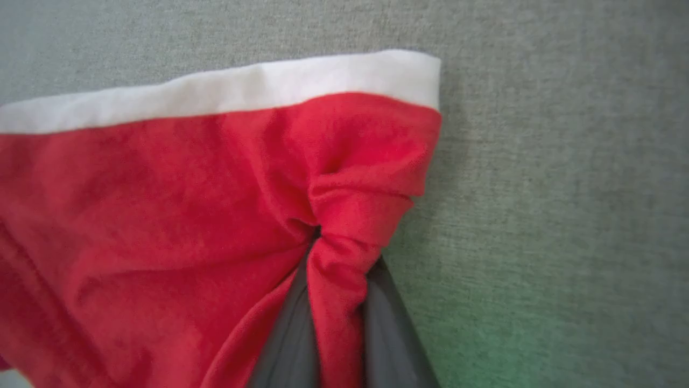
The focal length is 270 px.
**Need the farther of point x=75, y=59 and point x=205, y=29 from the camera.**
point x=75, y=59

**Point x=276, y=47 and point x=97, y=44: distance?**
0.148 m

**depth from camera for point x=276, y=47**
0.118 m

